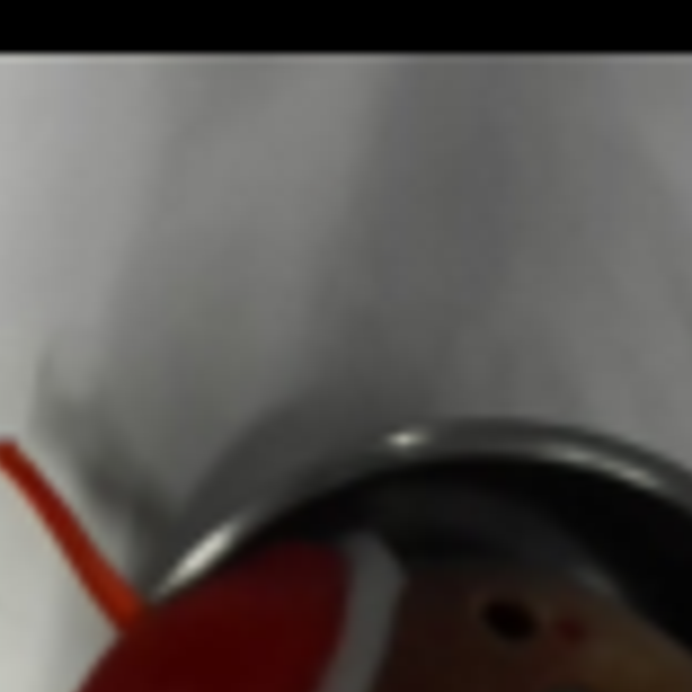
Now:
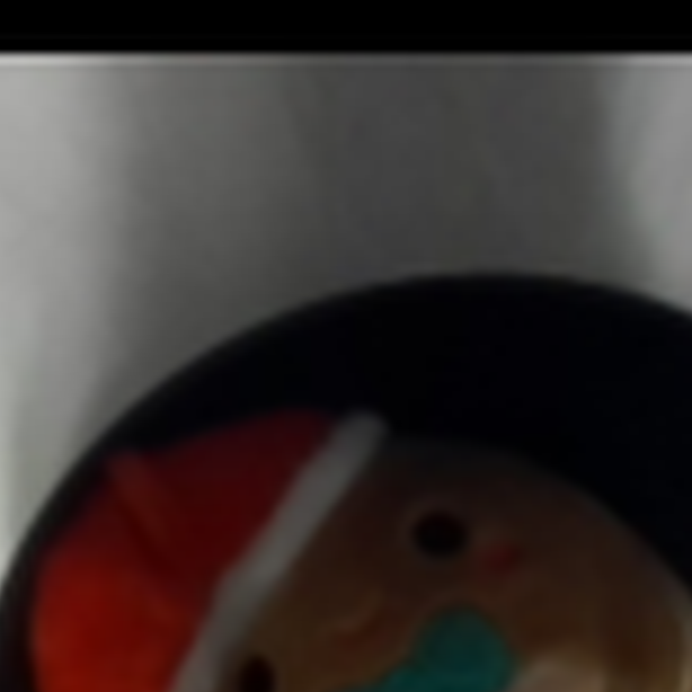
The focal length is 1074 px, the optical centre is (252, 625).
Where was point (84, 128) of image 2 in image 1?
out of view
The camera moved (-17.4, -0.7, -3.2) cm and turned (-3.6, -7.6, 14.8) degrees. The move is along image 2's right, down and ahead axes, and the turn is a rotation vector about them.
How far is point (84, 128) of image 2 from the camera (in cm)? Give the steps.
In image 1: out of view, so can't triangulate
Depth ≈ 21.3 cm
